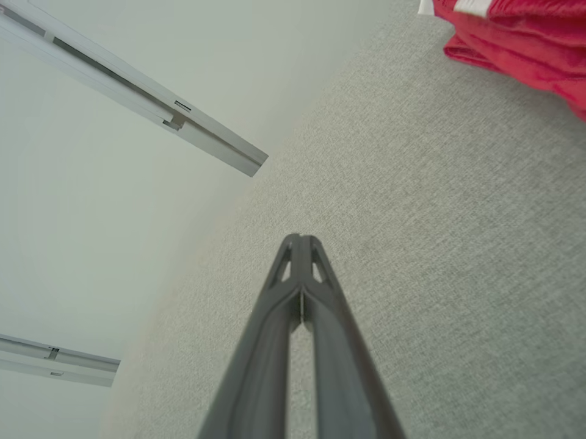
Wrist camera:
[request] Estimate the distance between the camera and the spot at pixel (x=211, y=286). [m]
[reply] 0.363
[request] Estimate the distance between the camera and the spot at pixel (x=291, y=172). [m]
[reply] 0.322
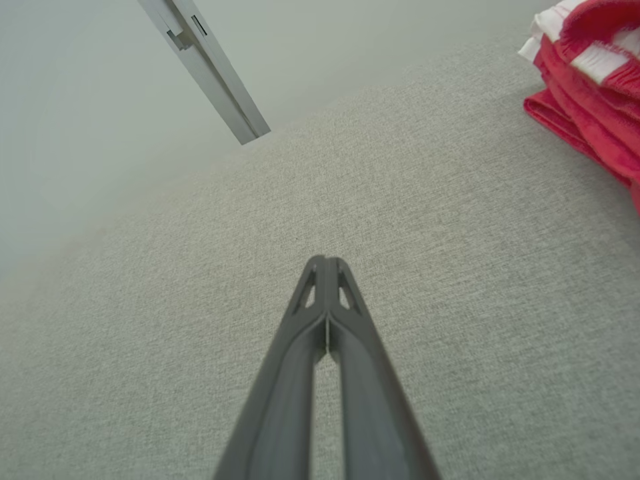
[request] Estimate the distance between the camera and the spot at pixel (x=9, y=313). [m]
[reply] 0.385
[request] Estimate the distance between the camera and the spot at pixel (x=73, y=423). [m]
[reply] 0.212
